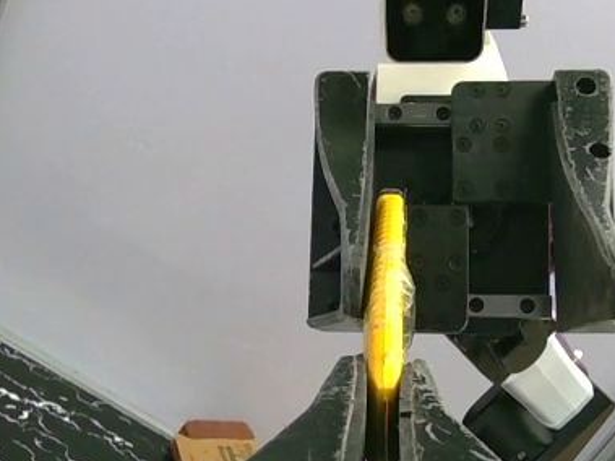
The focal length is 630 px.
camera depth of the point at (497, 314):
9.5 in
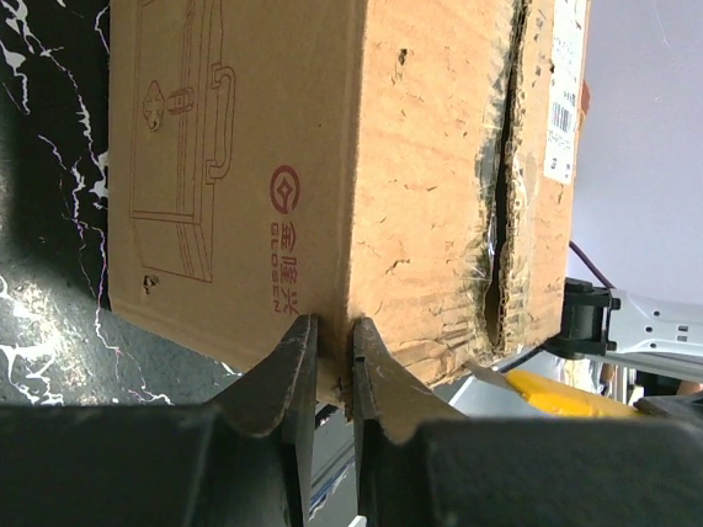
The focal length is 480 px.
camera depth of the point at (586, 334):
20.8 in
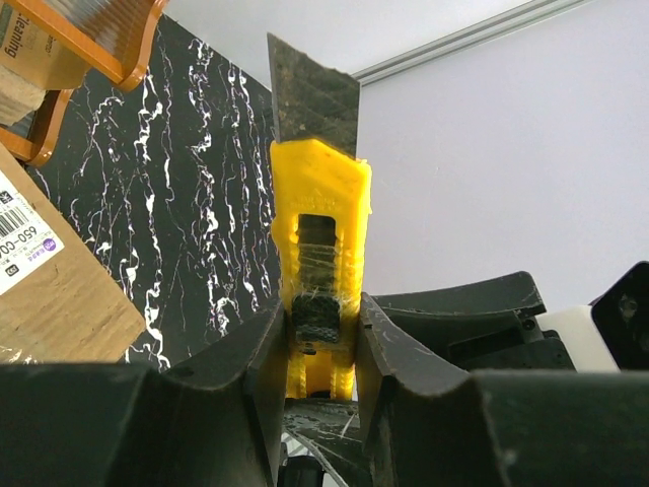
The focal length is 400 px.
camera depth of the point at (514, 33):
31.3 in
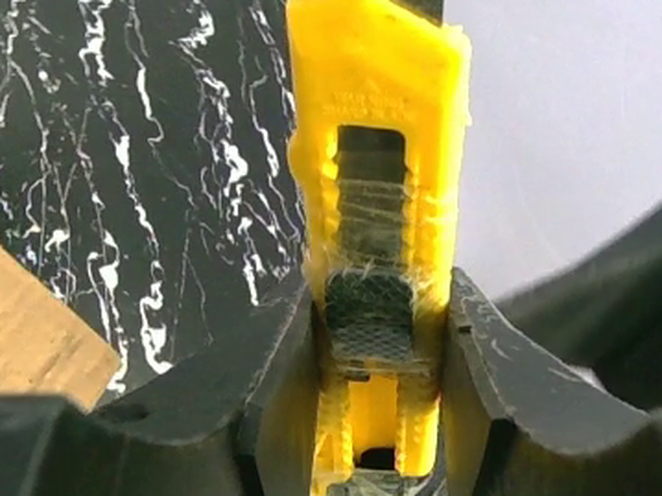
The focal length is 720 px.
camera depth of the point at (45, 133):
22.0 in
